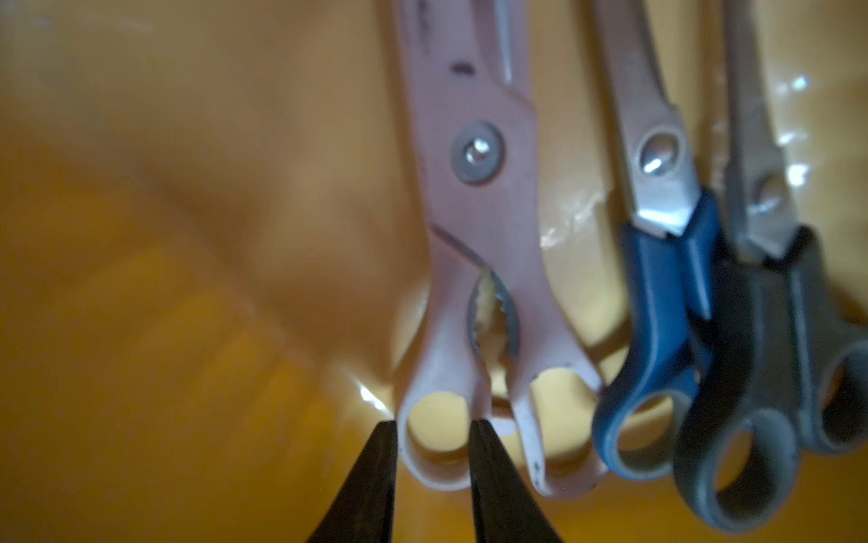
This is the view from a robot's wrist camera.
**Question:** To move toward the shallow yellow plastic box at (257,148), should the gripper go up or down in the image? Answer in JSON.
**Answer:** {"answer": "up"}

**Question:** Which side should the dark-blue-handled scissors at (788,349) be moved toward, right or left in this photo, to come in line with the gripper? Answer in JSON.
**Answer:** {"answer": "left"}

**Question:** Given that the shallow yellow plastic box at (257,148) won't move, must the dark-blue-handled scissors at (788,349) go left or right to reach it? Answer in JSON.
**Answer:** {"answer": "left"}

